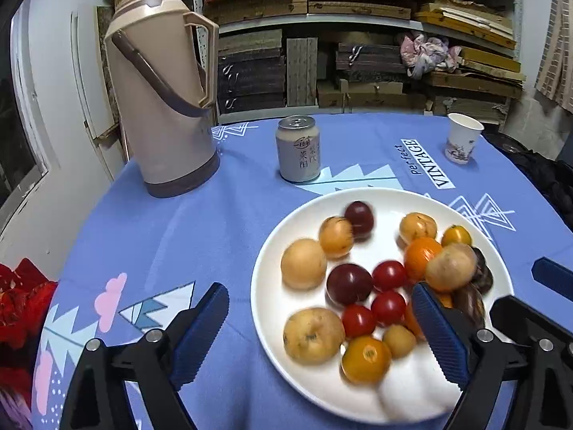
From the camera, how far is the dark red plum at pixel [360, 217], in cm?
The camera is 25.5 cm from the dark red plum at pixel [360, 217].
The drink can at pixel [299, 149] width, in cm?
I'd estimate 6.3 cm.
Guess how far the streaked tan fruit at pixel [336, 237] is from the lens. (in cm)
Maybe 23.5 cm.
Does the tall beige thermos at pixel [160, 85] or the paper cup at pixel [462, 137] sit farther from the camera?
The paper cup is farther.
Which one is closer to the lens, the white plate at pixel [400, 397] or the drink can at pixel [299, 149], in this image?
the white plate
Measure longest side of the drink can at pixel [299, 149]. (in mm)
About 102 mm, I think.
